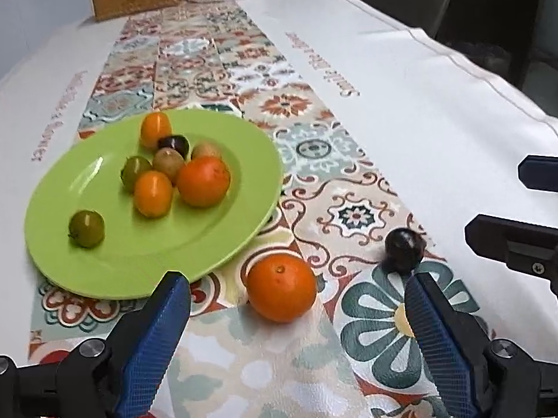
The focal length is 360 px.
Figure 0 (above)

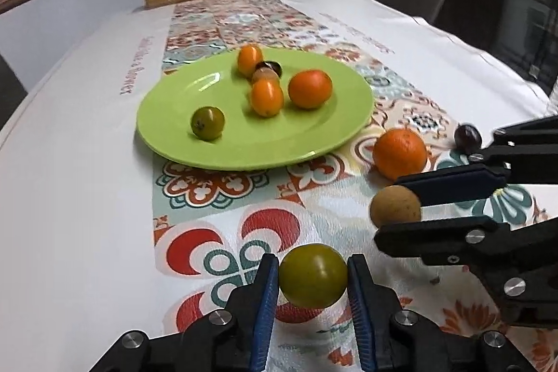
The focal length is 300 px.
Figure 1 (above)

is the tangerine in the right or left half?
right
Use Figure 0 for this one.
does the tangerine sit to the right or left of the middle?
left
